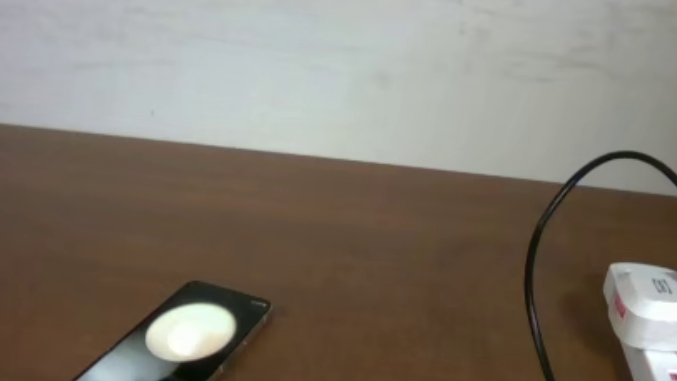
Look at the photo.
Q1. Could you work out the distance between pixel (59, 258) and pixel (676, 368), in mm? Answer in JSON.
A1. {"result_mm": 449}

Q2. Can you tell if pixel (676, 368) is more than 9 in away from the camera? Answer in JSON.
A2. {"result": true}

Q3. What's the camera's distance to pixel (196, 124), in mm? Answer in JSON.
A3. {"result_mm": 660}

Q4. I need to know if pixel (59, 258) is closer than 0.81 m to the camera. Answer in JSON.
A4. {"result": true}

